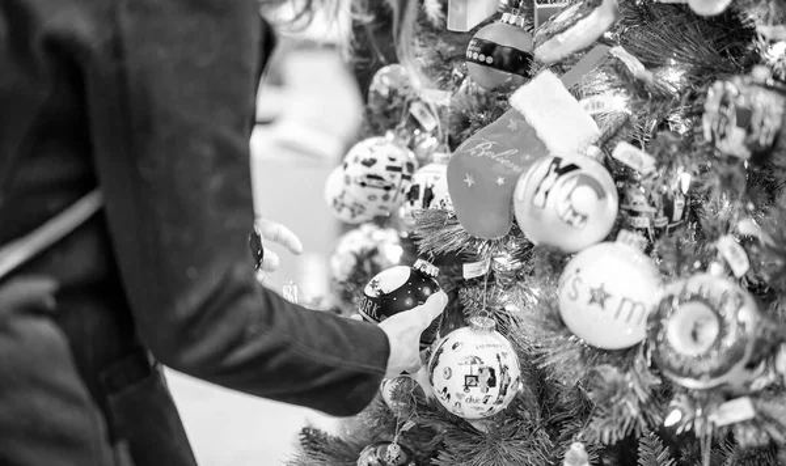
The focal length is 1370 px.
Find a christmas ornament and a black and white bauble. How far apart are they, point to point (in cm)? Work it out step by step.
Christmas ornament: pixel (514, 153), depth ≈ 116.6 cm
Black and white bauble: pixel (400, 293), depth ≈ 128.3 cm
Offset in the image plane ≈ 15.7 cm
Depth offset = 128.3 - 116.6 = 11.7 cm
Total distance = sqrt(offset in the image plane^2 + depth offset^2) = sqrt(15.7^2 + 11.7^2) = 19.6 cm
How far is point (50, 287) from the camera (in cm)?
96.1
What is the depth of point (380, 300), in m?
1.288
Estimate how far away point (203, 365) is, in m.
0.978
